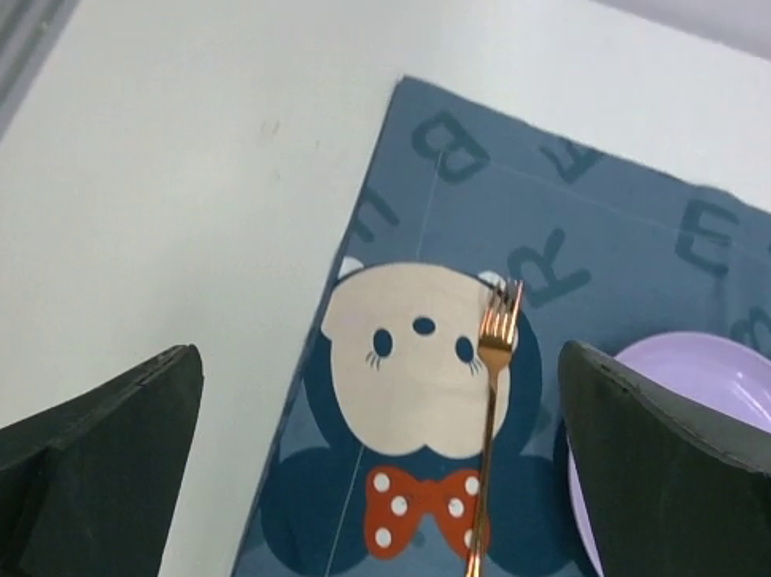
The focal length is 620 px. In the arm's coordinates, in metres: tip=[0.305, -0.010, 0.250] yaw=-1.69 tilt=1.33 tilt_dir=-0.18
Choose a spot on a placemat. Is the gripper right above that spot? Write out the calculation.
Placemat: at (625, 251)
Spot straight below the gripper: (293, 486)
Offset right in the picture ≈ 0.238 m
Offset up in the picture ≈ 0.174 m
Picture right, in the arm's axes = (cos(yaw), sin(yaw)) = (cos(-1.69), sin(-1.69)) = (-0.119, -0.993)
Picture up, in the arm's axes = (-sin(yaw), cos(yaw)) = (0.993, -0.119)
Move = offset right · picture right + offset up · picture up = 0.238 · (-0.119, -0.993) + 0.174 · (0.993, -0.119) = (0.144, -0.257) m
New position = tip + move = (0.305, -0.010) + (0.144, -0.257) = (0.449, -0.267) m
Length of the move = √(0.144² + (-0.257)²) = 0.295 m
Lined up (within 0.02 m)? 0.295 ≥ 0.02, so no
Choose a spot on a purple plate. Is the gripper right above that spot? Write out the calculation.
Purple plate: at (712, 371)
Spot straight below the gripper: (293, 486)
Offset right in the picture ≈ 0.281 m
Offset up in the picture ≈ 0.080 m
Picture right, in the arm's axes = (cos(yaw), sin(yaw)) = (cos(-1.69), sin(-1.69)) = (-0.119, -0.993)
Picture up, in the arm's axes = (-sin(yaw), cos(yaw)) = (0.993, -0.119)
Move = offset right · picture right + offset up · picture up = 0.281 · (-0.119, -0.993) + 0.080 · (0.993, -0.119) = (0.046, -0.289) m
New position = tip + move = (0.305, -0.010) + (0.046, -0.289) = (0.351, -0.299) m
Length of the move = √(0.046² + (-0.289)²) = 0.293 m
Lined up (within 0.02 m)? 0.293 ≥ 0.02, so no
